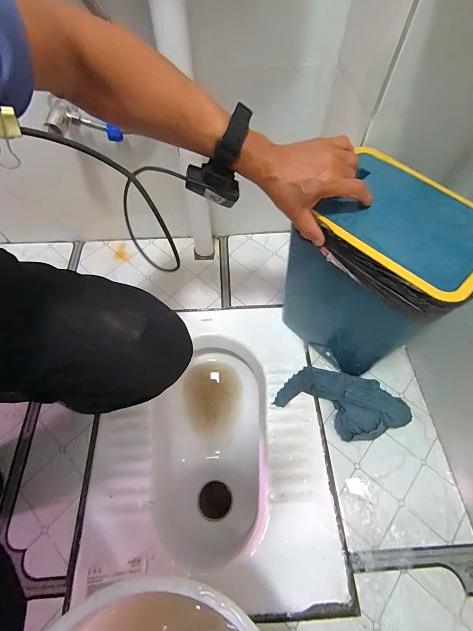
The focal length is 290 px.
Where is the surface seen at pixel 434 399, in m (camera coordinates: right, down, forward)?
(0.401, 0.170, 0.593)

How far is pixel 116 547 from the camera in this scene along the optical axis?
478 mm

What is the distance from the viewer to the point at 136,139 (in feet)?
1.962

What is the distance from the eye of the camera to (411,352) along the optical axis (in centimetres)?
64.0

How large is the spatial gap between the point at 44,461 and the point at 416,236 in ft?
2.357

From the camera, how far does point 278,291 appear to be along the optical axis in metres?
0.739

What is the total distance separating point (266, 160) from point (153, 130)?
0.129 metres

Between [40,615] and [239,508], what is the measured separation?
1.253 ft

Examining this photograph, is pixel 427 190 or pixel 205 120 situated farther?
pixel 427 190

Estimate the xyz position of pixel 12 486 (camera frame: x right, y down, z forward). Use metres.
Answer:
(-0.396, 0.304, 0.519)

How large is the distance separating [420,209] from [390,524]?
1.643ft

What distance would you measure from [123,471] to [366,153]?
0.687m

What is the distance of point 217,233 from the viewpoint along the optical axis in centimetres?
83.6

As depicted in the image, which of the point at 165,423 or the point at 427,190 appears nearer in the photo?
the point at 427,190

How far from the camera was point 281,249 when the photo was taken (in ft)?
2.649

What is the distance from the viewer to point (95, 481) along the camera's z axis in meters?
0.541

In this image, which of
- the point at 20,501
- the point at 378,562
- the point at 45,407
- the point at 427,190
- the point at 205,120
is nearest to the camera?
the point at 205,120

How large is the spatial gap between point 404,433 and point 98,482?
584 mm

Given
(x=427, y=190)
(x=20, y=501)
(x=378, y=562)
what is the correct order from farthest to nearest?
(x=20, y=501) → (x=378, y=562) → (x=427, y=190)

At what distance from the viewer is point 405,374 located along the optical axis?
24.77 inches

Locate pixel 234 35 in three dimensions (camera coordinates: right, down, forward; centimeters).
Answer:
(-0.4, -47.6, 50.9)

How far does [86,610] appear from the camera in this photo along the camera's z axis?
1.008 feet

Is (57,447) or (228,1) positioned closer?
(228,1)
